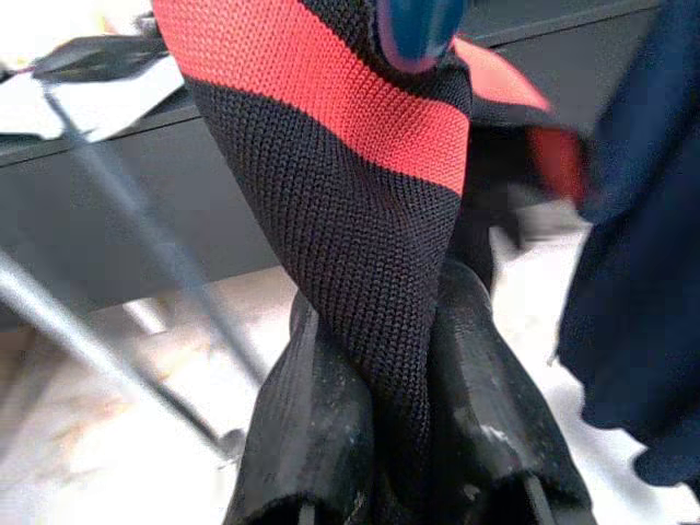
The spot at (x=408, y=417) lies at roughly 0.060m from the camera.
The spot at (x=70, y=35) and the spot at (x=381, y=273) differ in depth, and the closer of them is the spot at (x=381, y=273).
The distance between the camera and the spot at (x=354, y=177) comes out to 0.061m.
Of the spot at (x=98, y=445) and the spot at (x=277, y=49), the more remote from the camera is the spot at (x=98, y=445).
From the lens, the spot at (x=432, y=121) is about 0.067m away.
